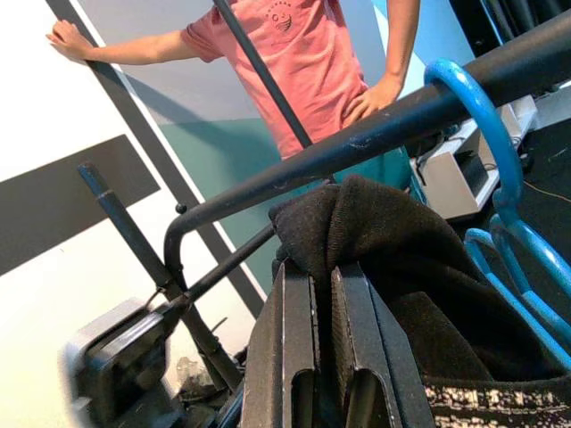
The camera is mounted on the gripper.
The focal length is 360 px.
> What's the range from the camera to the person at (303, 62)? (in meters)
0.952 meters.
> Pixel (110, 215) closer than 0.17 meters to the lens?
Nope.
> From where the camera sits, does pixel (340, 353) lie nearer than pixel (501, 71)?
Yep.
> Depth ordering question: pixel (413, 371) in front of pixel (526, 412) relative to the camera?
Yep.
